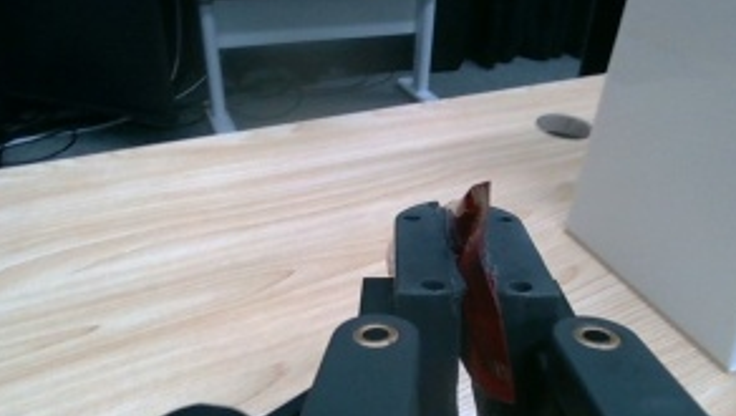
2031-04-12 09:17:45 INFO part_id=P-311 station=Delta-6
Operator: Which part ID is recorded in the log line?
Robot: The part ID recorded is P-311.
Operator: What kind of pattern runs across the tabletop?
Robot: Wood grain
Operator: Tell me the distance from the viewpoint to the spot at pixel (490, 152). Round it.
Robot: 17 inches.
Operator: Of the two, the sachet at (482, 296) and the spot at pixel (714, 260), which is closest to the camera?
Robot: The sachet at (482, 296).
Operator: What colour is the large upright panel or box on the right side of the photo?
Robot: It is white or light grey.
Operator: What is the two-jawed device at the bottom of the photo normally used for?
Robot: It is used for gripping and holding objects.
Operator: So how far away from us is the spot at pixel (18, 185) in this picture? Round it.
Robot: 14 inches.
